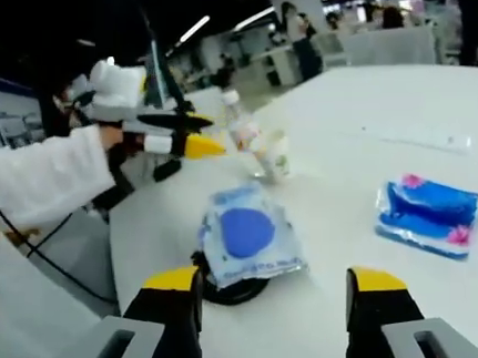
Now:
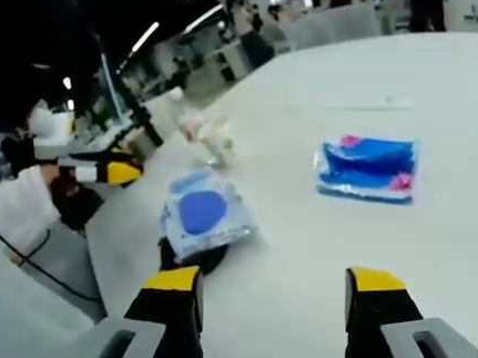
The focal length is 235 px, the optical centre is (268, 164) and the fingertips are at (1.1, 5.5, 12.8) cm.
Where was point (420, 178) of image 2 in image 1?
out of view
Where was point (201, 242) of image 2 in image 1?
[246, 270]
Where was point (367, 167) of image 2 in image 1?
[429, 215]
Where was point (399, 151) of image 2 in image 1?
[463, 204]
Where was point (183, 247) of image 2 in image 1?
[225, 273]
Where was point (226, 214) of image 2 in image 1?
[274, 241]
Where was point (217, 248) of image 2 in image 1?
[262, 279]
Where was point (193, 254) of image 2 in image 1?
[235, 282]
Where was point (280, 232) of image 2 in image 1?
[331, 271]
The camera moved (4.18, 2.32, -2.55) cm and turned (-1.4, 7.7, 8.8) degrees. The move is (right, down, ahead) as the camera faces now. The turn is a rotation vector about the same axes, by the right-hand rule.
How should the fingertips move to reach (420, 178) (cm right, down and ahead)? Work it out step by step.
Match in image 1: out of view, so can't triangulate
Estimated depth ~ 24.3 cm
Right of the camera ~ 18.6 cm
Down from the camera ~ 1.7 cm
From the fingertips = (right, down, depth) - fingertips = (18.6, 1.7, 24.3) - (1.1, 5.5, 12.8) = (17.5, -3.8, 11.5) cm
Between the fingers? no
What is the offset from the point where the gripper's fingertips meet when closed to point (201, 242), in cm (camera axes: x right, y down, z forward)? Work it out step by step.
Match in image 1: (246, 270)
Lens distortion: too large to triangulate
Estimated depth ~ 26.1 cm
Right of the camera ~ -7.9 cm
Down from the camera ~ 9.3 cm
From the fingertips = (right, down, depth) - fingertips = (-7.9, 9.3, 26.1) - (1.1, 5.5, 12.8) = (-9.0, 3.8, 13.3) cm
Between the fingers? no
